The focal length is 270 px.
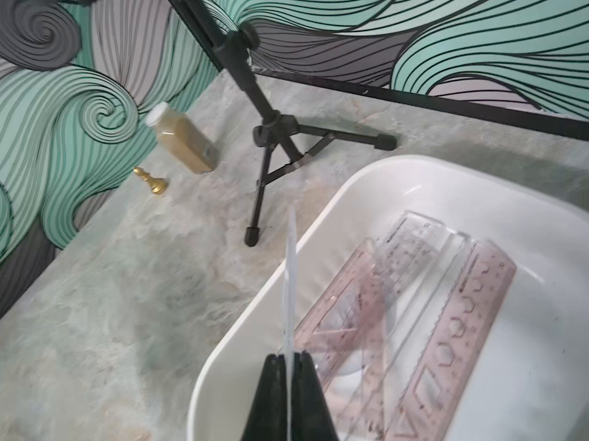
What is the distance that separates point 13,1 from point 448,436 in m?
0.733

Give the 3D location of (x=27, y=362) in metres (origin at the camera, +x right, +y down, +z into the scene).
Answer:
(-0.414, 0.206, 0.415)

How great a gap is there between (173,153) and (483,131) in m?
0.378

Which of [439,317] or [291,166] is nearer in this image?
[439,317]

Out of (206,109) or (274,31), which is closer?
(274,31)

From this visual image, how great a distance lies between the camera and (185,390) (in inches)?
10.72

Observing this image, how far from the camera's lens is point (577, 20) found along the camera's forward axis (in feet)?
0.674

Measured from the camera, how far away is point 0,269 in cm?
53.1

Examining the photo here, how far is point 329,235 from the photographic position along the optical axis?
9.00 inches

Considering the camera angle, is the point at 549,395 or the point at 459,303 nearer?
the point at 549,395

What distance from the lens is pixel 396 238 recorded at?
0.240 m

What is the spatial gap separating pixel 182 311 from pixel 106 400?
0.413 feet

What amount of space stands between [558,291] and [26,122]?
0.738 meters

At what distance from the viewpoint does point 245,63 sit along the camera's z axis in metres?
0.232

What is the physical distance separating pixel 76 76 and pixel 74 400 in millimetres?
500

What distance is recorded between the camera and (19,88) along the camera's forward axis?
1.467ft

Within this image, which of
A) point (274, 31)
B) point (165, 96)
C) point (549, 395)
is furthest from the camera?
point (165, 96)

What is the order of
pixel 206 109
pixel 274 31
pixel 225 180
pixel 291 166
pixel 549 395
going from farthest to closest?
pixel 206 109, pixel 274 31, pixel 225 180, pixel 291 166, pixel 549 395

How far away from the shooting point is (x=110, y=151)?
1.872 ft

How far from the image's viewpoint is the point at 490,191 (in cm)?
16.8

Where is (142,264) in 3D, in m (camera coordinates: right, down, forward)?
(-0.220, 0.059, 0.390)

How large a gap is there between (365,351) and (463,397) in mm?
63

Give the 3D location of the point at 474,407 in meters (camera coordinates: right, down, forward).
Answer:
(0.109, 0.107, 0.175)
